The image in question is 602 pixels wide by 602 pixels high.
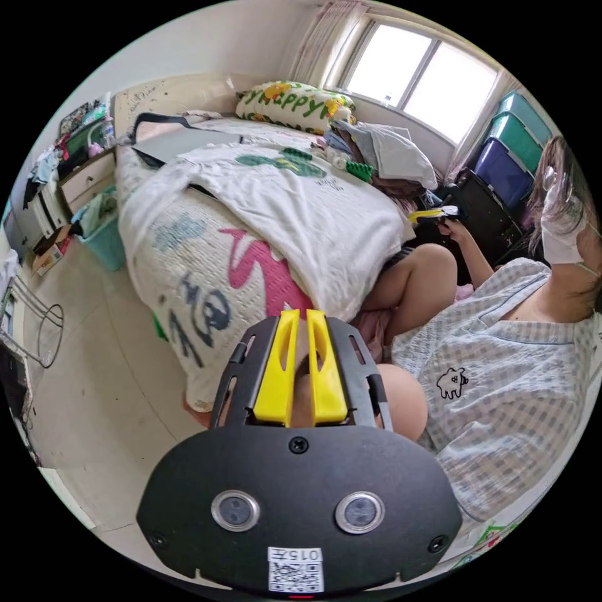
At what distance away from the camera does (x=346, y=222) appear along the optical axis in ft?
0.954

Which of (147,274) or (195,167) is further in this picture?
(195,167)

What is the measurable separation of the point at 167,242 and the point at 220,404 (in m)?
0.243

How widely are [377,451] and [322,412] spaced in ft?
0.085

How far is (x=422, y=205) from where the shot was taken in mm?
598

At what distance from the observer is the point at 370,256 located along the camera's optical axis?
0.283 meters

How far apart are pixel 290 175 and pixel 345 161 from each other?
0.228m

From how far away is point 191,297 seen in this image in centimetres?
17.2

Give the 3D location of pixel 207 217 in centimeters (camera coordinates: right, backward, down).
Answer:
(-14.8, -22.6, -13.9)

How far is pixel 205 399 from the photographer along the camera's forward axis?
18.7 centimetres

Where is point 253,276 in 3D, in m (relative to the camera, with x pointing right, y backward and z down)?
(-0.055, -0.188, -0.035)

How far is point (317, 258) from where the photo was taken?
225 millimetres

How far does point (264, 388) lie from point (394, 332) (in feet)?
1.725

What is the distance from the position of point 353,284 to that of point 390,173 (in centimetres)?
52.4

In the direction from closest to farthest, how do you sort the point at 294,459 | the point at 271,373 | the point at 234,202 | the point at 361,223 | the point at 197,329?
1. the point at 294,459
2. the point at 271,373
3. the point at 197,329
4. the point at 234,202
5. the point at 361,223

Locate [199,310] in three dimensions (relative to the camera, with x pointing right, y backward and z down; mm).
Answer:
(-111, -169, 2)

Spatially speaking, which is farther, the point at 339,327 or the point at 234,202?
the point at 234,202

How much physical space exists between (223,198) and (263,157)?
27.1 cm

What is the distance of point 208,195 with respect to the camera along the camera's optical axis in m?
0.258

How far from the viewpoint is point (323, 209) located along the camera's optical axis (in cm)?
29.0

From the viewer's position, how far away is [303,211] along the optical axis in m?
0.268

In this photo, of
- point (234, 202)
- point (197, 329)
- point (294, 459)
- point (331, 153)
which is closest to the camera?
point (294, 459)

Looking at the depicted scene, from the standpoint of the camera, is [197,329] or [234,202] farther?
[234,202]
